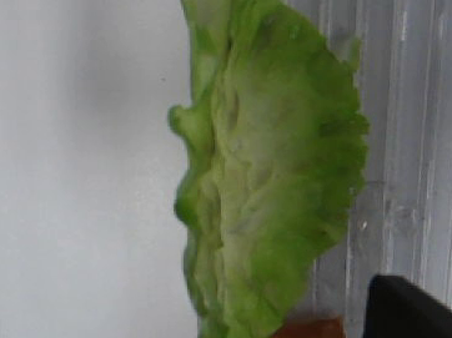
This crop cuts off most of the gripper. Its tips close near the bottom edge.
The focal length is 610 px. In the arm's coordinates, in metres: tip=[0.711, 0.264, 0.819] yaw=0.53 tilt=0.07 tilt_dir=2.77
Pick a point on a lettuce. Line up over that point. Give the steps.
Lettuce: pixel (272, 127)
Where the gripper would land: (181, 176)
Gap right in the picture ≈ 0.028 m
Gap up in the picture ≈ 0.020 m
Picture right, in the arm's axes = (cos(yaw), sin(yaw)) = (cos(0.53), sin(0.53)) = (0.863, 0.506)
Picture up, in the arm's axes = (-sin(yaw), cos(yaw)) = (-0.506, 0.863)
Move = gap right * picture right + gap up * picture up = 0.028 * (0.863, 0.506) + 0.020 * (-0.506, 0.863) = (0.014, 0.031) m
Goal = tip + move = (0.711, 0.264) + (0.014, 0.031) = (0.725, 0.295) m
Distance to move = sqrt(0.014^2 + 0.031^2) = 0.034 m
Lined up already (within 0.02 m)? 0.034 >= 0.02, so no
